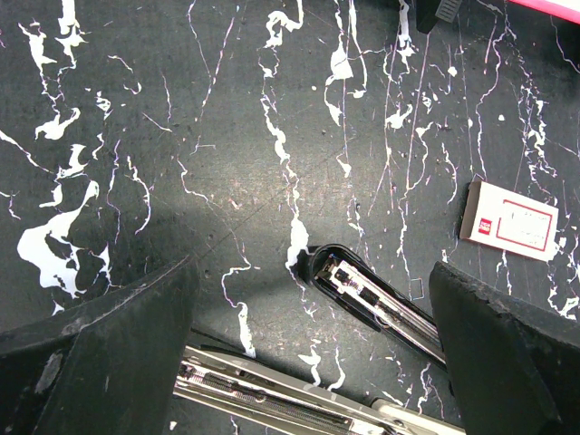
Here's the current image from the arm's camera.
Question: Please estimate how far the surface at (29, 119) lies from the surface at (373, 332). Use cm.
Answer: around 21.9 cm

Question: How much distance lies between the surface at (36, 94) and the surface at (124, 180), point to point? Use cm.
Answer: around 5.7 cm

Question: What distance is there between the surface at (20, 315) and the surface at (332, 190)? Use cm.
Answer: around 17.3 cm

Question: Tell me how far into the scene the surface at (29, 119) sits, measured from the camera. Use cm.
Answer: around 19.9 cm

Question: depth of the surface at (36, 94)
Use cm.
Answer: around 20.0 cm

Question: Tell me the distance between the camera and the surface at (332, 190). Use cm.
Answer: around 23.4 cm

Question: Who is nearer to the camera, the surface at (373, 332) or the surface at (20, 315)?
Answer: the surface at (20, 315)

